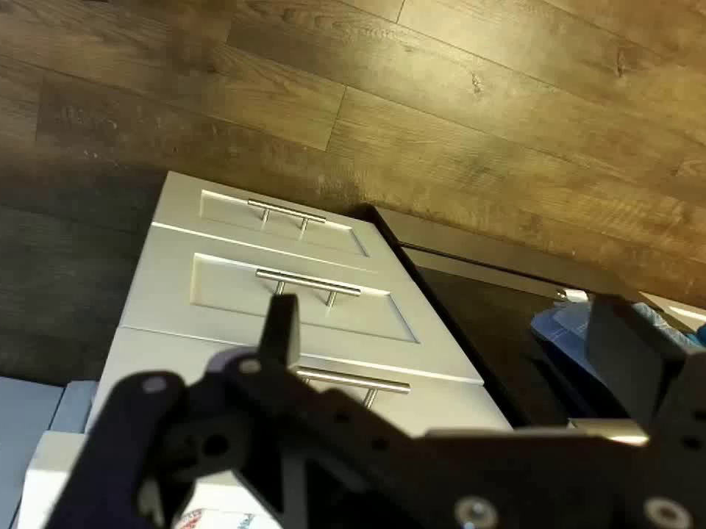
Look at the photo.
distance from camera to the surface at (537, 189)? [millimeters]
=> That's 1472 mm.
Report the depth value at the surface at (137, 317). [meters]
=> 0.604 m, roughly.
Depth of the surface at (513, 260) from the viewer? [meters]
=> The camera is 1.345 m from the surface at (513, 260).
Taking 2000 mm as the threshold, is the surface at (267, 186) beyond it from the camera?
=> no
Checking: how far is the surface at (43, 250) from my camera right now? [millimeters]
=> Maybe 1272 mm.
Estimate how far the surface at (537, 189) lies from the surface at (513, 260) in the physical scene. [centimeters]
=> Around 25.3 cm, point to point.
